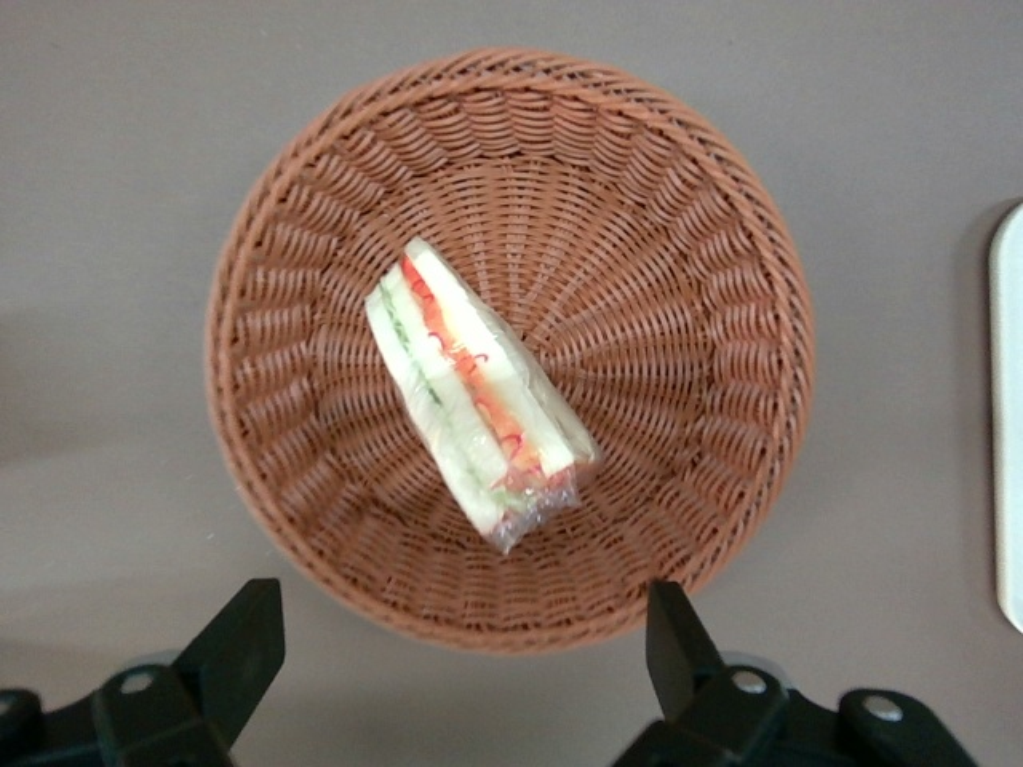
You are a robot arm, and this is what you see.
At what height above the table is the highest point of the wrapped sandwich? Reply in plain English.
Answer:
Its top is 0.104 metres up.
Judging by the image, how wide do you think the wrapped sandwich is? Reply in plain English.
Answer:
Something like 0.059 metres.
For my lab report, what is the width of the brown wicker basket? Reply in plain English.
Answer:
Looks like 0.289 metres.
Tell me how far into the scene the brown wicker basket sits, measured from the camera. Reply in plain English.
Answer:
I'd estimate 0.333 metres.
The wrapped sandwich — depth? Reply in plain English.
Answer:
0.259 metres from the camera.
